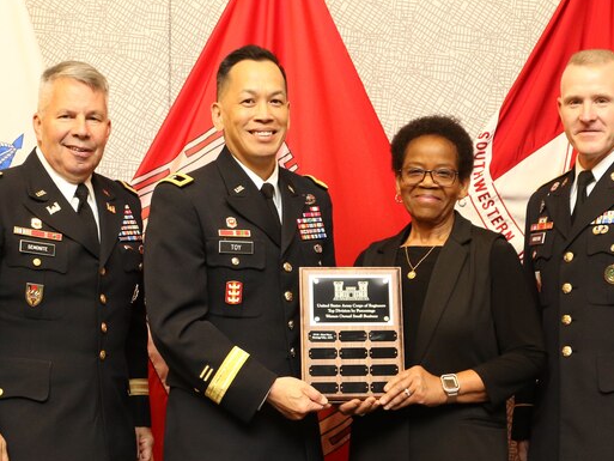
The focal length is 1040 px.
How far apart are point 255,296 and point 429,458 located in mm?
550

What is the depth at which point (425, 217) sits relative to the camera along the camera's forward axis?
2537 mm

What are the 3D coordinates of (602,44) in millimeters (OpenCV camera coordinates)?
(883, -552, 3145)

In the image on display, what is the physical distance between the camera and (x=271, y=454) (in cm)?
234

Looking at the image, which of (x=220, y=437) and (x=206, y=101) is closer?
(x=220, y=437)

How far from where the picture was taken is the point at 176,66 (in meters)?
3.45

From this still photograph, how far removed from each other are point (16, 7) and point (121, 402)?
1.30 m

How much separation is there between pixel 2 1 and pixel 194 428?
1.47 m

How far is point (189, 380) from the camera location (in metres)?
2.34

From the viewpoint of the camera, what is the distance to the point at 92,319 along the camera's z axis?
239 cm

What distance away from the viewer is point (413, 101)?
346cm

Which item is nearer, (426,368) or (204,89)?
(426,368)

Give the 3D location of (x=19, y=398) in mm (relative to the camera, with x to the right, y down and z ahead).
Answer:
(-640, 374, 2303)

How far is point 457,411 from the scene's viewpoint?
2402mm

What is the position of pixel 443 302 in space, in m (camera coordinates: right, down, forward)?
(0.32, 0.17, 2.45)

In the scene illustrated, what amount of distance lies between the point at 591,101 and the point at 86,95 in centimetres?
118

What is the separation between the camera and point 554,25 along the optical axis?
10.3 ft

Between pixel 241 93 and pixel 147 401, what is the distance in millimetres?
806

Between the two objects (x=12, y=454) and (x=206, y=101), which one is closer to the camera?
(x=12, y=454)

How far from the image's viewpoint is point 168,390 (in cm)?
267

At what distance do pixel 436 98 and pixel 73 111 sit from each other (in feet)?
4.68
